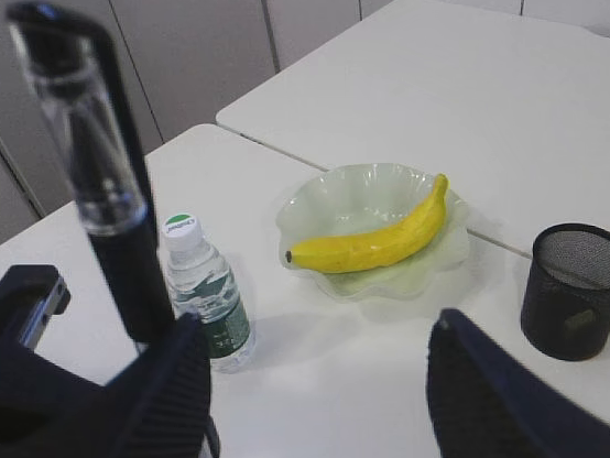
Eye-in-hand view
What's the depth to the pale green plate at [451, 258]? Use meters. -> 0.589
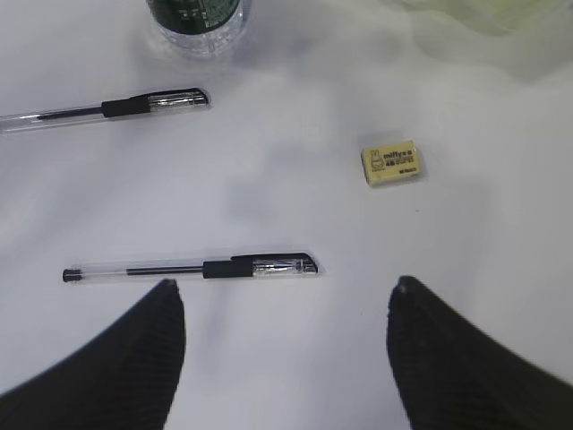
What's the depth to the eraser at [391, 161]? Use meters. -> 0.272
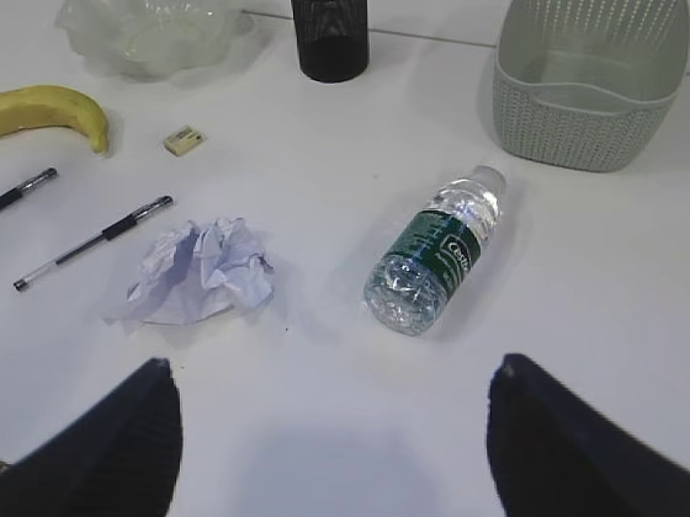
What's the depth to pixel [467, 264]? Use meters. -> 0.459
